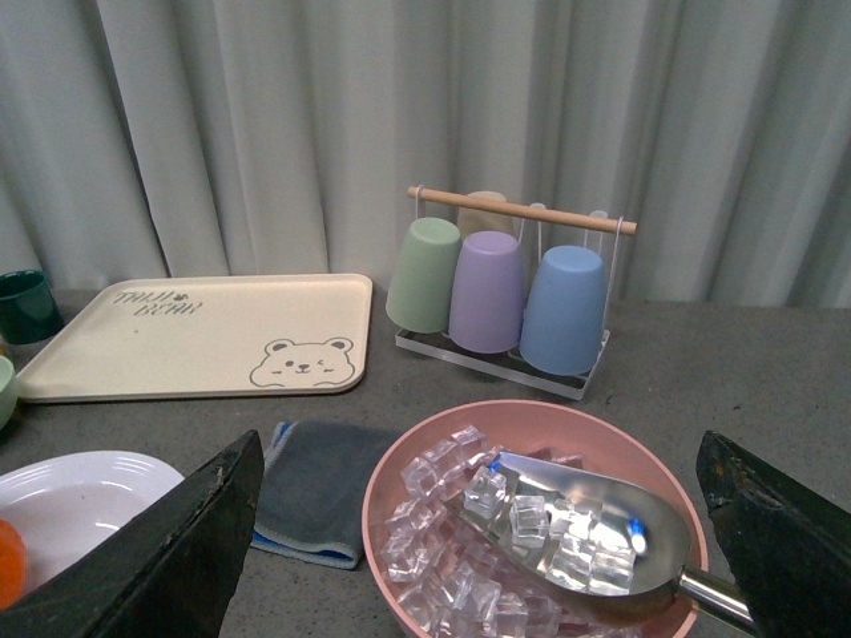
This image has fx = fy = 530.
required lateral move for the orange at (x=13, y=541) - left
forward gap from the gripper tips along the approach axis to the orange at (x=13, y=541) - 163 millimeters
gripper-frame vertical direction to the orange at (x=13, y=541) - down
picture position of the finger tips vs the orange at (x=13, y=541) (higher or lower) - higher
